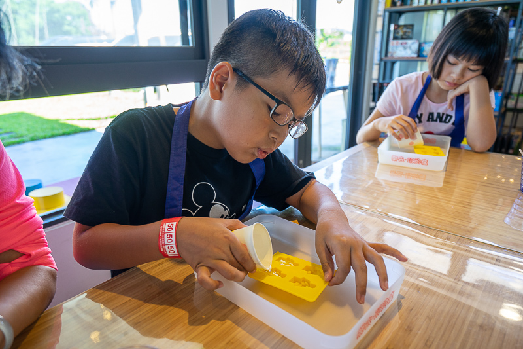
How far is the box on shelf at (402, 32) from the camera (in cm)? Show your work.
Edges: (393, 31), (413, 31)
Physical span ≈ 19.0 cm
Span in the image = 413 - 393 = 20 px
Focal length ≈ 320 px
Depth = focal length * physical span / span in the image = 320 * 19.0 / 20 = 304.0 cm
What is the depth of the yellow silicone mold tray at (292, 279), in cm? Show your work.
Edges: (257, 268), (320, 293)
Physical span ≈ 11.2 cm
Span in the image = sqrt((320 - 257)^2 + (293 - 268)^2) = 68 px
Depth = focal length * physical span / span in the image = 320 * 11.2 / 68 = 52.7 cm
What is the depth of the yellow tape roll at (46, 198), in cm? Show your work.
Edges: (29, 196), (62, 188)
Physical span ≈ 14.4 cm
Span in the image = sqrt((62 - 29)^2 + (196 - 188)^2) = 34 px
Depth = focal length * physical span / span in the image = 320 * 14.4 / 34 = 135.5 cm
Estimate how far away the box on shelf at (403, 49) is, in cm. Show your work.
Edges: (388, 49), (418, 48)
Physical span ≈ 28.4 cm
Span in the image = sqrt((418 - 388)^2 + (49 - 48)^2) = 30 px
Depth = focal length * physical span / span in the image = 320 * 28.4 / 30 = 302.9 cm
